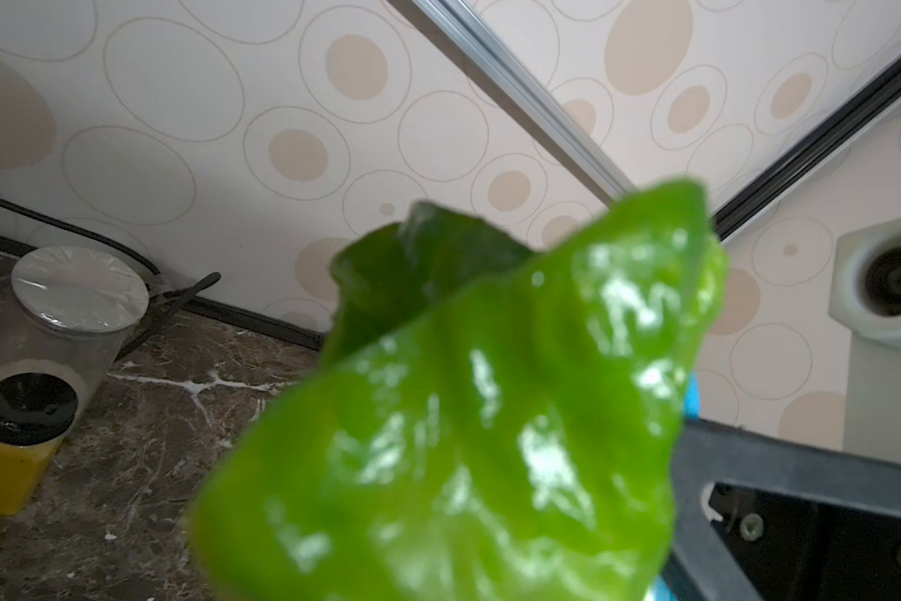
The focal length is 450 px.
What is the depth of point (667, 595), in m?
0.089
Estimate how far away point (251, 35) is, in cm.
40.4
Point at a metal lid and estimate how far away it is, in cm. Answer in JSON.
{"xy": [79, 288], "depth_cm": 29.9}
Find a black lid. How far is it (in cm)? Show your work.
Location: (30, 403)
Edges: (26, 373), (26, 446)
Size in pixels = 446 - 373 = 73 px
Physical size ≈ 4.4 cm
Distance from the camera = focal length · physical size / size in pixels = 450 · 4.4 / 73 = 27.1 cm
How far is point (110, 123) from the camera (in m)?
0.418
